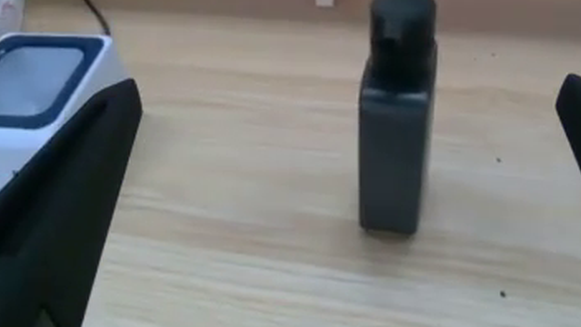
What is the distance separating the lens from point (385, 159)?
0.28 meters

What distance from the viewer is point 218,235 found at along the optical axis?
0.34 meters

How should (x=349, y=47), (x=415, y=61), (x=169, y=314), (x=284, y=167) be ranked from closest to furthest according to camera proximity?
(x=415, y=61) < (x=169, y=314) < (x=284, y=167) < (x=349, y=47)

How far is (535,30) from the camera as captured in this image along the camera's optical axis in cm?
46.2

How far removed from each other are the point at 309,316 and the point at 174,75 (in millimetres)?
260

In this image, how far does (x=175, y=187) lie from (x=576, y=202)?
0.26m

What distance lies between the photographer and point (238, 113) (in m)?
0.42

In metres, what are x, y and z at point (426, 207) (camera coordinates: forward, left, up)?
(0.339, -0.085, -0.027)

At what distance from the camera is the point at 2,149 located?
1.109ft

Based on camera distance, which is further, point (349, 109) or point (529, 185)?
point (349, 109)

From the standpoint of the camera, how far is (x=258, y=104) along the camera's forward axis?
1.401ft

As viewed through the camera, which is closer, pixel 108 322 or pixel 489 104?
pixel 108 322

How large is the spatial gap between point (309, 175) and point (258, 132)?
61 mm

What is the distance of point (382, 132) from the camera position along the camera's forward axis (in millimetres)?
263

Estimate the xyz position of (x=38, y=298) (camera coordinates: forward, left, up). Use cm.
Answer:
(7.8, 3.5, -1.9)

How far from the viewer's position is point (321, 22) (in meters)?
0.51

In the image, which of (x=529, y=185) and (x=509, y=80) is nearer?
(x=529, y=185)

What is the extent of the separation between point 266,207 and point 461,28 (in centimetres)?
25.6

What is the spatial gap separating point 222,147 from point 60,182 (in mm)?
305

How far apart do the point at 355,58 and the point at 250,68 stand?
9.1 centimetres

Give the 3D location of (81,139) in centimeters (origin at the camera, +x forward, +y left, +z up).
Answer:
(10.0, 3.8, 0.5)

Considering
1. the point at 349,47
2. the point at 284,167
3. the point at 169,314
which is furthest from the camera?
the point at 349,47

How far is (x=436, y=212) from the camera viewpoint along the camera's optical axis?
1.099 ft
